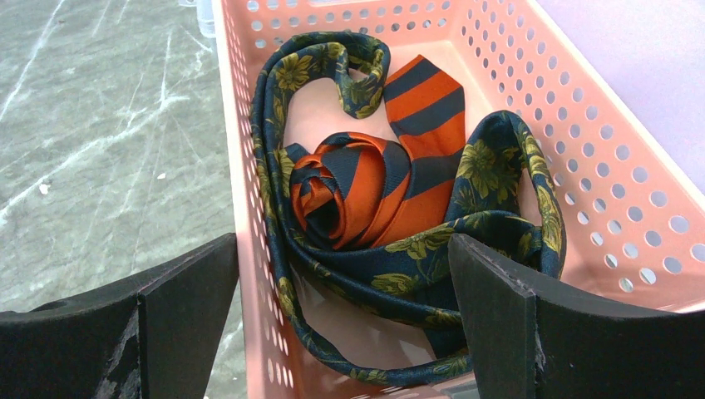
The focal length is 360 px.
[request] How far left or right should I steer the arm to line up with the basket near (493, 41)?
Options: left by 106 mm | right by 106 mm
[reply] right by 106 mm
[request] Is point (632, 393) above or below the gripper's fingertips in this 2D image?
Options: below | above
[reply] below
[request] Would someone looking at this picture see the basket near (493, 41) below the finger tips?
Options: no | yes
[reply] no
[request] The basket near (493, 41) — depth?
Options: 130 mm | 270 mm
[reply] 270 mm
